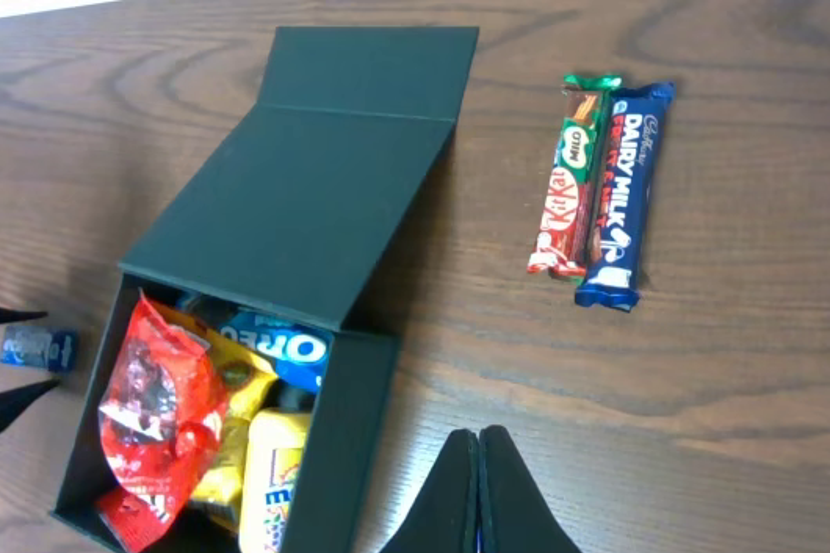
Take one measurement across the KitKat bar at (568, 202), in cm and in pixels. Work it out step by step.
Real span ≈ 13.2 cm
Endpoints: (555, 276), (592, 79)
Span in the image = √((592 − 555)² + (276 − 79)²) = 200 px
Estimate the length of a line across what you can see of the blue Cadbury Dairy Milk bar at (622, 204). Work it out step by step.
Real span ≈ 14.1 cm
Endpoints: (605, 305), (643, 86)
Span in the image = √((643 − 605)² + (305 − 86)²) = 222 px
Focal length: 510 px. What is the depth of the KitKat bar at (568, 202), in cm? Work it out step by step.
Distance from the camera = focal length × real span ÷ span in the image = 510 × 13.2 ÷ 200 = 33.7 cm
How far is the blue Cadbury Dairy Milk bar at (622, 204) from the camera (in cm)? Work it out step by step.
Distance from the camera = focal length × real span ÷ span in the image = 510 × 14.1 ÷ 222 = 32.4 cm
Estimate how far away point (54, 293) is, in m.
0.513
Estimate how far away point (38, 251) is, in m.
0.533
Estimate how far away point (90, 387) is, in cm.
35.9
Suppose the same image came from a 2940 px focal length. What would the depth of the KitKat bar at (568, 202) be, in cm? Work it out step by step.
Distance from the camera = focal length × real span ÷ span in the image = 2940 × 13.2 ÷ 200 = 194.0 cm
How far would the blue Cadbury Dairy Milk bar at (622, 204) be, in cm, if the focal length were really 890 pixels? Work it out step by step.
Distance from the camera = focal length × real span ÷ span in the image = 890 × 14.1 ÷ 222 = 56.5 cm
